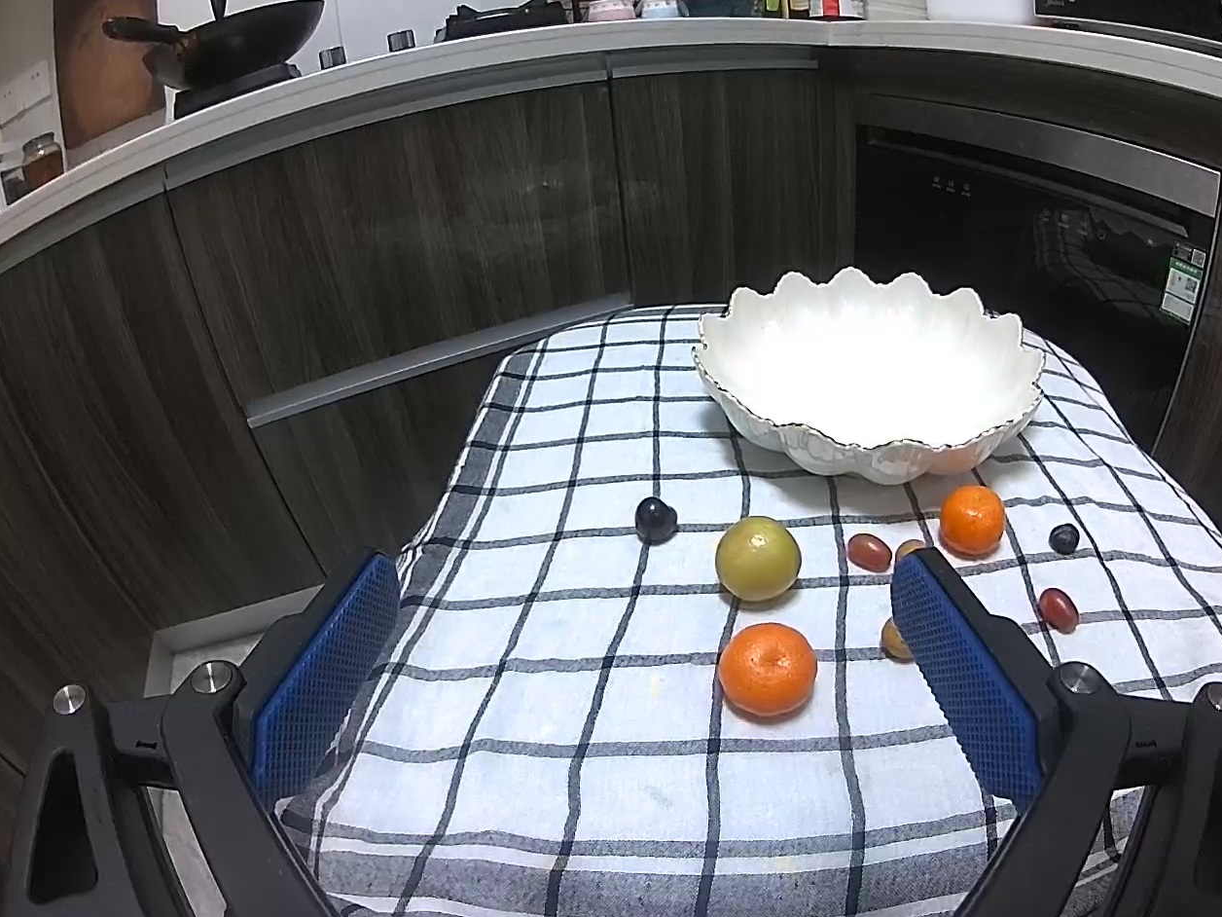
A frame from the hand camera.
Operator: please estimate depth for the cloth stand dark cabinets
Give it in inches. Digits only.
Robot: 27.4
Operator: please estimate depth for the yellow-green round fruit
Give it in inches. Digits only.
Robot: 12.1
Operator: please estimate depth for the dark berry
Give it in inches. Digits only.
Robot: 14.6
Operator: I need the width of the yellow-green round fruit. Give it in inches. Digits only.
Robot: 1.9
Operator: Compute the norm of the vector from the dark berry at pixel column 657, row 521 to the yellow-green round fruit at pixel column 757, row 559. Give it in inches. Digits only.
Robot: 3.2
